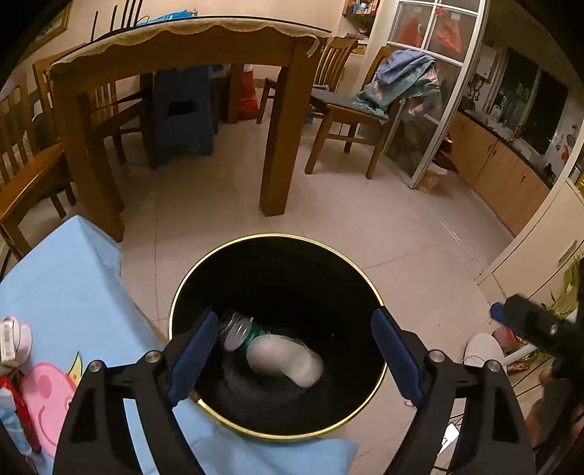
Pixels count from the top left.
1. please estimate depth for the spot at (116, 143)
Around 97.2cm.
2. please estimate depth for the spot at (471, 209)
Around 159.1cm.
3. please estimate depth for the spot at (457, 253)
Around 109.3cm.
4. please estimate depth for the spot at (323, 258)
Around 30.8cm.
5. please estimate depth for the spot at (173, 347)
Around 7.4cm.
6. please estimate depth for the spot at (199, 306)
Around 25.3cm.
